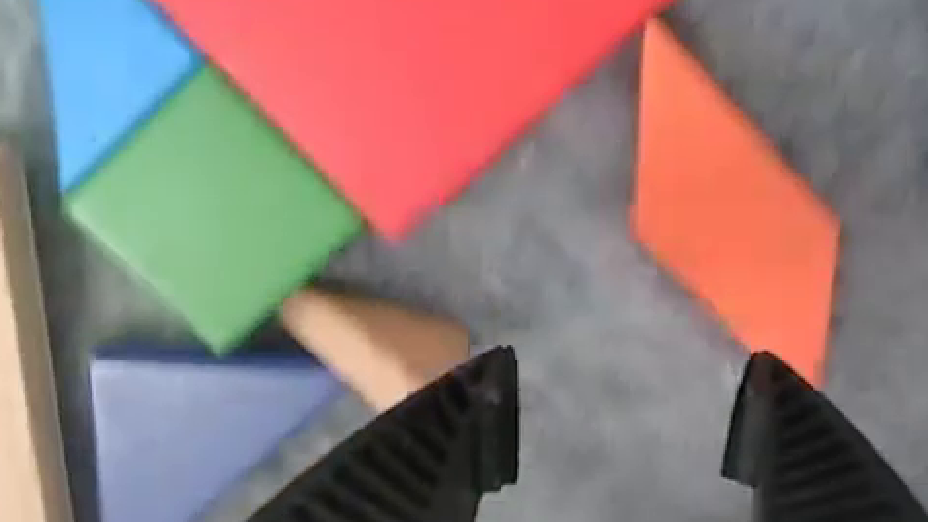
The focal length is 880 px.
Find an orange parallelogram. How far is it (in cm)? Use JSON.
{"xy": [737, 217], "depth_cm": 15.8}
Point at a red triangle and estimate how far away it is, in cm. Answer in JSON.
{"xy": [390, 41], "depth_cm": 14.8}
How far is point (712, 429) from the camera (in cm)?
17.4
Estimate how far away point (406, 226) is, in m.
0.155
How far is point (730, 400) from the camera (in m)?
0.172
